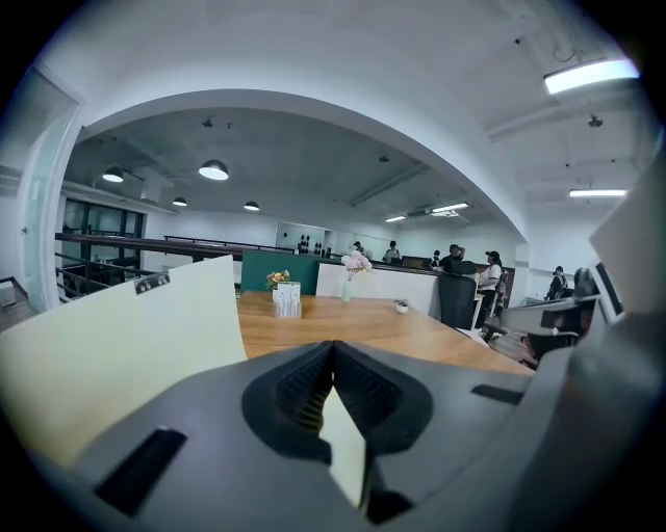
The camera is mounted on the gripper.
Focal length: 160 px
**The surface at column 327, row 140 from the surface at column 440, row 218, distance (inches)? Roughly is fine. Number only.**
183

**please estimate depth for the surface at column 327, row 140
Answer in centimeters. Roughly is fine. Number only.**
282

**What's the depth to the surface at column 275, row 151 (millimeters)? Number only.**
3219

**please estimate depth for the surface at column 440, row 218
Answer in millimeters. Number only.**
4897

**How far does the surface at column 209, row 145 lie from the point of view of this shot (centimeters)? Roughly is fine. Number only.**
266

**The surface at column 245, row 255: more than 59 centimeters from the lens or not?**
yes

